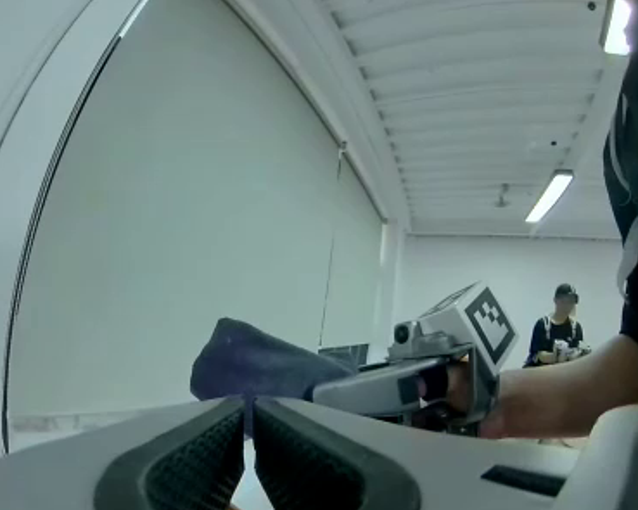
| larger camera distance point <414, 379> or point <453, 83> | Point <453, 83>. |
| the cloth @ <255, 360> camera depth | 0.19 metres. |
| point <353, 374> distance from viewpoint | 0.20 metres. |
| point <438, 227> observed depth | 4.27 metres. |
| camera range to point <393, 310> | 3.55 metres. |
